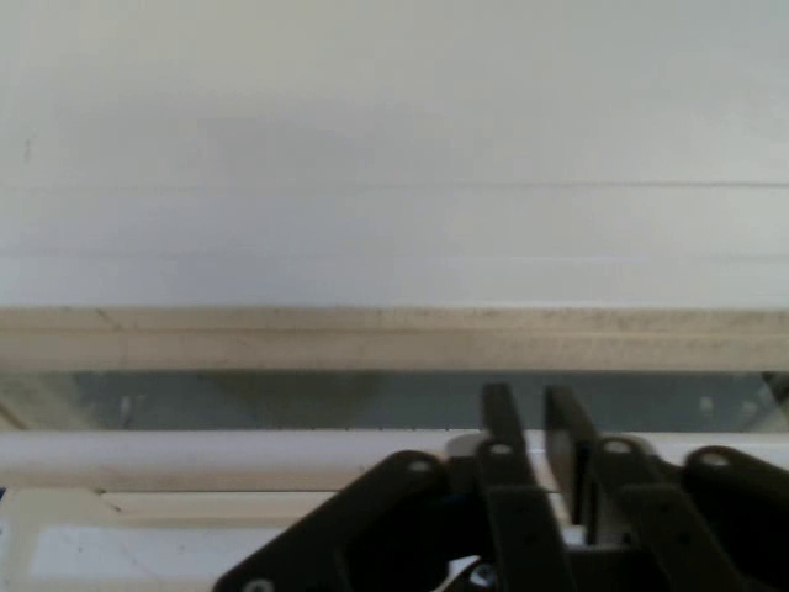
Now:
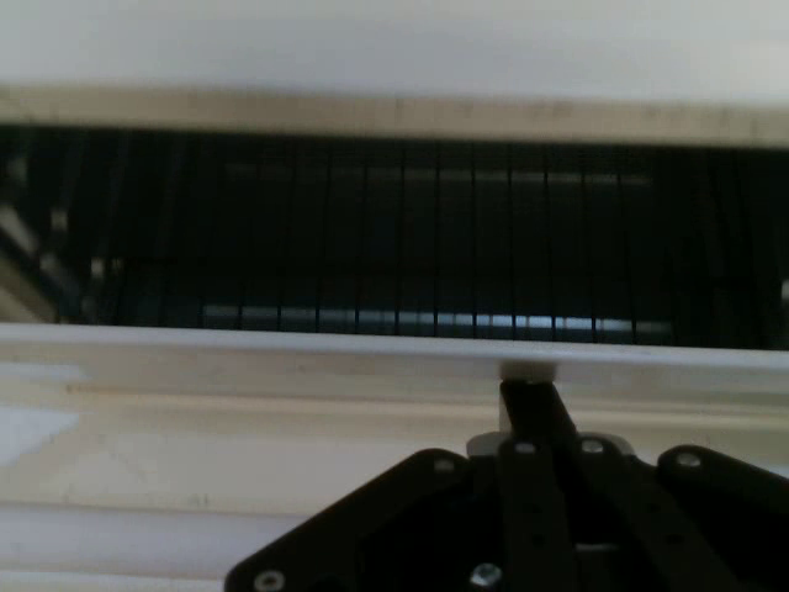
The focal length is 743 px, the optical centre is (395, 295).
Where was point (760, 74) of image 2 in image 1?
[622, 287]
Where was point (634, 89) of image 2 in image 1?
[538, 301]
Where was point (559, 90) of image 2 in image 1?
[488, 303]
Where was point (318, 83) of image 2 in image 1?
[327, 303]
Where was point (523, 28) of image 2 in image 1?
[463, 260]
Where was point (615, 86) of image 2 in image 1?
[525, 300]
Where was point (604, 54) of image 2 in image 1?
[518, 277]
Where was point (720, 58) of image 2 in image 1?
[595, 277]
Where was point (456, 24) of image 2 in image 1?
[418, 258]
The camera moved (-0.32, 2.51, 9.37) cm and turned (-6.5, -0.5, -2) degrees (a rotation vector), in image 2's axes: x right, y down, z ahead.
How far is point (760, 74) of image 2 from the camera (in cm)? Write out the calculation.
Match in image 1: (622, 287)
Lens distortion: small
Without the rotation = (622, 287) rotated by (6.5, 0.5, 2) degrees = (632, 210)
Shift in y = 210 − 74 = 136 px
Pixels from centre = 210 − 295 = -85 px
Depth = (focal length × move down − pixels from centre × move ahead) ÷ shift = (743 × 2.51 − (-85) × 9.37) ÷ 136 = (1864.93 − (-796.45)) ÷ 136 = 2661.38 ÷ 136 = 19.6 cm
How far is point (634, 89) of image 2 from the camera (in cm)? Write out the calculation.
Match in image 1: (538, 301)
Lens distortion: small
Without the rotation = (538, 301) rotated by (6.5, 0.5, 2) degrees = (547, 222)
Shift in y = 222 − 89 = 133 px
Pixels from centre = 222 − 295 = -73 px
Depth = (focal length × move down − pixels from centre × move ahead) ÷ shift = (743 × 2.51 − (-73) × 9.37) ÷ 133 = (1864.93 − (-684.01)) ÷ 133 = 2548.94 ÷ 133 = 19.2 cm
